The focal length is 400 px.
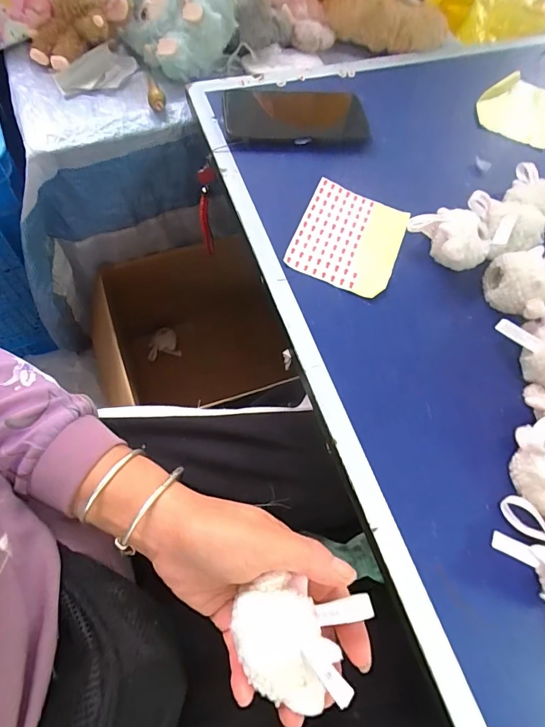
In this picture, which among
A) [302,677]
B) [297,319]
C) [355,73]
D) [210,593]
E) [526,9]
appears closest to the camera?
[302,677]

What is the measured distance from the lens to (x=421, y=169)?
1.431 ft

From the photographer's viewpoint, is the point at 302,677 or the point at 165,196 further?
the point at 165,196

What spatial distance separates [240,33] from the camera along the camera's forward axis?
0.483m

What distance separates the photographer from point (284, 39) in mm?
518

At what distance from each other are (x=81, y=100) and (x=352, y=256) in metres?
0.379

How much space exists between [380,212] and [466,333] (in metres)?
0.150

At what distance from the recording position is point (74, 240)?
21.59 inches

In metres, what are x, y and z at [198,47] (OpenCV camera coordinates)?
(-0.093, -0.401, 0.459)

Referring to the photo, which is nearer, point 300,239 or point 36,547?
point 36,547

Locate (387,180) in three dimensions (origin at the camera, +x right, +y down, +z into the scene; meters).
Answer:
(0.124, -0.204, 0.438)

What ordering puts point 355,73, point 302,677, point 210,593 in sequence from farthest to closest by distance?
point 355,73 > point 210,593 > point 302,677

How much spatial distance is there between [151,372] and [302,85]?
628 mm

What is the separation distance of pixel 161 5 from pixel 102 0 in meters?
0.074

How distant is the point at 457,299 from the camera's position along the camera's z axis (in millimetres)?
397

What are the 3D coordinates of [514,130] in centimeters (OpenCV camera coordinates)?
(29.3, -28.7, 49.8)

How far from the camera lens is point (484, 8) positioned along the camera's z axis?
73.6cm

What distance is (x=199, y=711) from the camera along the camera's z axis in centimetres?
34.5

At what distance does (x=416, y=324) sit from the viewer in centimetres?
37.9

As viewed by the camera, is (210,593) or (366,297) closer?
(210,593)

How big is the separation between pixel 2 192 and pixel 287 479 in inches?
18.53

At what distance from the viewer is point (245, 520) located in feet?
0.863

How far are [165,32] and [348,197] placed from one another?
1.085 feet
